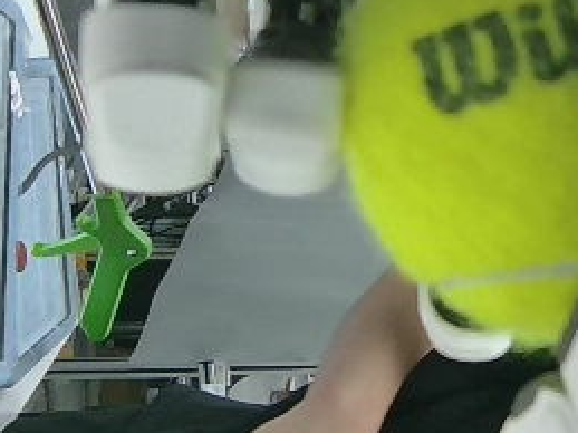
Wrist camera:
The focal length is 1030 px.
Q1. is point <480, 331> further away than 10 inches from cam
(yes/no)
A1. No

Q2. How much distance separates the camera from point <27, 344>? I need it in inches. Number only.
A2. 40.9

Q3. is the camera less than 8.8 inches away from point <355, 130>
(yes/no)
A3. Yes

